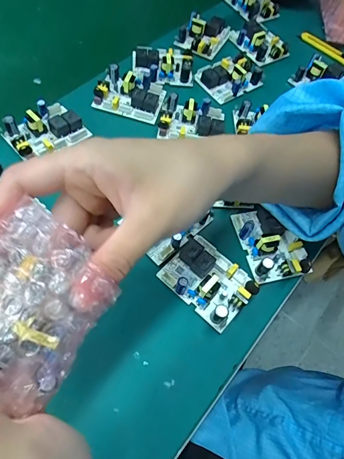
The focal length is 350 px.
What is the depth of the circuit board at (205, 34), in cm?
51.1
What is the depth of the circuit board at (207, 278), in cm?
32.8
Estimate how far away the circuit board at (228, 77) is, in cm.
47.0
